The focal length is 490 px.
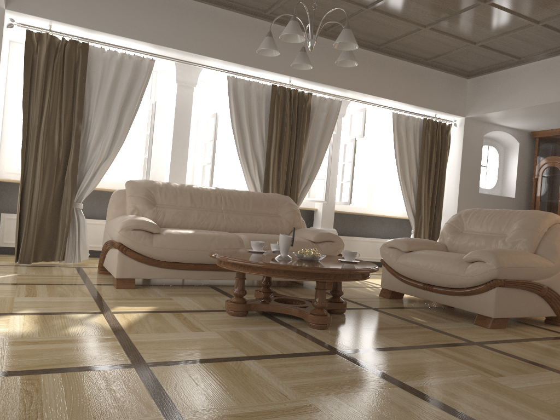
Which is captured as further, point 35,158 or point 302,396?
point 35,158

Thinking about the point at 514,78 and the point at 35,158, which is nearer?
the point at 35,158

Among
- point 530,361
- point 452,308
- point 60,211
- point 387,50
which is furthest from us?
point 387,50

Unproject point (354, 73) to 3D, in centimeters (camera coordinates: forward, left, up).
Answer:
(611, -94, 171)

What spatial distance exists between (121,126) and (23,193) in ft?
3.74

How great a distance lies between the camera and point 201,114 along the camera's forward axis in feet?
20.4

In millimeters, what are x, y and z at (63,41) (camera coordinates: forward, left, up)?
(4685, 2087, 1622)

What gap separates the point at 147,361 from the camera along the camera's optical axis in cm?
210

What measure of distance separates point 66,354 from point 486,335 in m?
2.54

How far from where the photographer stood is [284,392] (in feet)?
6.11

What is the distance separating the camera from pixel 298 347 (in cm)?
252

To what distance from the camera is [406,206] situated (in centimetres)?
682

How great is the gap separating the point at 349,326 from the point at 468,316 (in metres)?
1.28

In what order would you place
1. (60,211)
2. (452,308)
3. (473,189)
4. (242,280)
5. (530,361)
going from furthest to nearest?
(473,189) > (60,211) > (452,308) > (242,280) > (530,361)

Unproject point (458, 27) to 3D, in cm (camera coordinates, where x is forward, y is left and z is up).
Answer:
(536, -197, 201)

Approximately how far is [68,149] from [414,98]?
172 inches

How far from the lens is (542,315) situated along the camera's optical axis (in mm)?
3656

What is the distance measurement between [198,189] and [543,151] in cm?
558

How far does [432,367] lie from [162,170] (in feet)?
14.3

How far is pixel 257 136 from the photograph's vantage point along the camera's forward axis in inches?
225

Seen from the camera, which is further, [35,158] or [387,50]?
[387,50]

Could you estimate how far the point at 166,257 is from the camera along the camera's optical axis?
3865 mm

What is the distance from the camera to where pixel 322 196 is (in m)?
6.60
